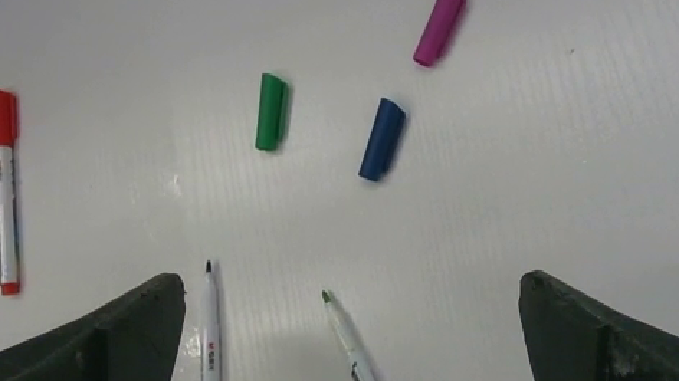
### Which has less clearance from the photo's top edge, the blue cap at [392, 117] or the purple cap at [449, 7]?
The purple cap

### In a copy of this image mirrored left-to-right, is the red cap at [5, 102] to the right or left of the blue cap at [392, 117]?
Right

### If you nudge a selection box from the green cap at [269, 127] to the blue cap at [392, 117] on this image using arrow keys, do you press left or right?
Right

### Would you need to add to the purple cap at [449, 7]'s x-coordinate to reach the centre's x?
No

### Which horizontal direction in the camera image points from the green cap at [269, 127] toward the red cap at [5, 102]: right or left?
Left

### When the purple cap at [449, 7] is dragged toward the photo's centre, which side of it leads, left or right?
Left

